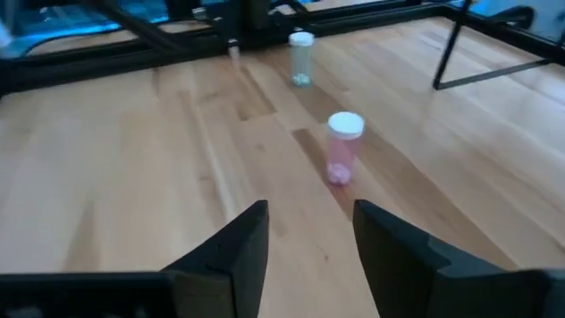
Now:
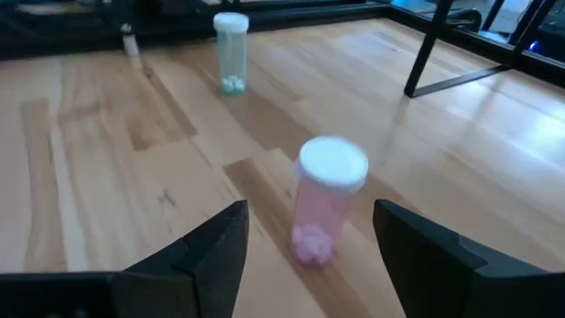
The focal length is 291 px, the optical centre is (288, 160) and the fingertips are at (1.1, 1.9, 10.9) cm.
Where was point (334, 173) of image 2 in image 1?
[346, 129]
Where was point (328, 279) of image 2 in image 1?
[345, 193]
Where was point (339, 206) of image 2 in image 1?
[349, 147]
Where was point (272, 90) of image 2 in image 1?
[327, 84]
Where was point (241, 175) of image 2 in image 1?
[302, 136]
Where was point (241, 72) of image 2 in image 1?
[306, 71]
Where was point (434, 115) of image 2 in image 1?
[455, 105]
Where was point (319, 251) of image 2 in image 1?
[341, 176]
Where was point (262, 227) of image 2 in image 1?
[311, 164]
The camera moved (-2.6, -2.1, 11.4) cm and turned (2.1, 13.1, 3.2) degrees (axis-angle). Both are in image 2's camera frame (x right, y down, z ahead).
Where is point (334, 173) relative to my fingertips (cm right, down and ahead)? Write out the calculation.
In image 1: (346, 129)
Lens distortion: small
Corrected for the turn = (346, 129) rotated by (-2.1, -13.1, -3.2) degrees = (277, 139)
Parallax in x = 277 - 334 = -57 px
Pixels from centre = 277 - 288 = -11 px
Depth = (focal length × move right - pixels from centre × move ahead) / parallax = (291 × (-2.6) - (-11) × 11.4) / (-57) = (-756.6 - (-125.4)) / (-57) = -631.2 / (-57) = 11.1 cm
Right of the camera = (x - centre x) × depth / focal length = (334 - 288) × 11.1 / 291 = 1.8 cm
Down from the camera = (y - centre y) × depth / focal length = (173 - 160) × 11.1 / 291 = 0.5 cm
From the fingertips = (right, down, depth) - fingertips = (1.8, 0.5, 11.1) - (1.1, 1.9, 10.9) = (0.7, -1.4, 0.2) cm
Between the fingers? maybe
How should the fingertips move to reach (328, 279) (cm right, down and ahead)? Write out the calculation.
In image 1: (345, 193)
Lens distortion: small
Corrected for the turn = (345, 193) rotated by (-2.1, -13.1, -3.2) degrees = (280, 202)
Parallax in y = 202 - 279 = -77 px
Pixels from centre = 202 - 160 = 42 px
Depth = (focal length × move down - pixels from centre × move ahead) / parallax = (291 × (-2.1) - 42 × 11.4) / (-77) = (-611.1 - 478.8) / (-77) = -1089.9 / (-77) = 14.2 cm
Right of the camera = (x - centre x) × depth / focal length = (328 - 288) × 14.2 / 291 = 2.0 cm
Down from the camera = (y - centre y) × depth / focal length = (279 - 160) × 14.2 / 291 = 5.8 cm
From the fingertips = (right, down, depth) - fingertips = (2.0, 5.8, 14.2) - (1.1, 1.9, 10.9) = (0.9, 3.9, 3.3) cm
Between the fingers? no
